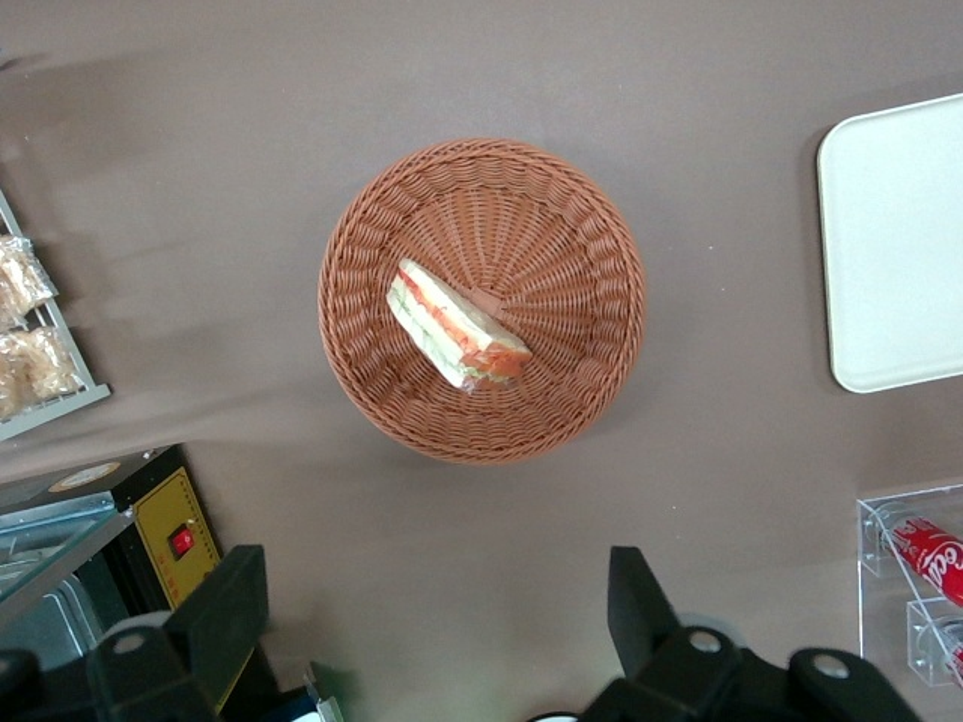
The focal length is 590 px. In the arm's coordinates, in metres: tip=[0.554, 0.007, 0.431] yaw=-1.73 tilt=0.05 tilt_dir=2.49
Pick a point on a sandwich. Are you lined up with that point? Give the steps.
Sandwich: pixel (456, 328)
Going straight down, the gripper lands at: (476, 355)
Offset right in the image ≈ -0.016 m
Offset up in the image ≈ 0.020 m
Image right, in the arm's axes = (cos(yaw), sin(yaw)) = (cos(-1.73), sin(-1.73)) = (-0.159, -0.987)
Image up, in the arm's axes = (-sin(yaw), cos(yaw)) = (0.987, -0.159)
Move = offset right · image right + offset up · image up = -0.016 · (-0.159, -0.987) + 0.020 · (0.987, -0.159) = (0.022, 0.013) m
Goal = tip + move = (0.554, 0.007) + (0.022, 0.013) = (0.576, 0.020) m
Distance to move = √(0.022² + 0.013²) = 0.026 m
Lined up (within 0.02 m)? 0.026 ≥ 0.02, so no
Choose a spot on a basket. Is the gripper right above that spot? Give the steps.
Basket: pixel (604, 239)
Going straight down, the gripper lands at: (476, 355)
Offset right in the image ≈ 0.112 m
Offset up in the image ≈ 0.089 m
Image right, in the arm's axes = (cos(yaw), sin(yaw)) = (cos(-1.73), sin(-1.73)) = (-0.159, -0.987)
Image up, in the arm's axes = (-sin(yaw), cos(yaw)) = (0.987, -0.159)
Move = offset right · image right + offset up · image up = 0.112 · (-0.159, -0.987) + 0.089 · (0.987, -0.159) = (0.070, -0.125) m
Goal = tip + move = (0.554, 0.007) + (0.070, -0.125) = (0.624, -0.118) m
Distance to move = √(0.070² + (-0.125)²) = 0.143 m
Lined up (within 0.02 m)? 0.143 ≥ 0.02, so no
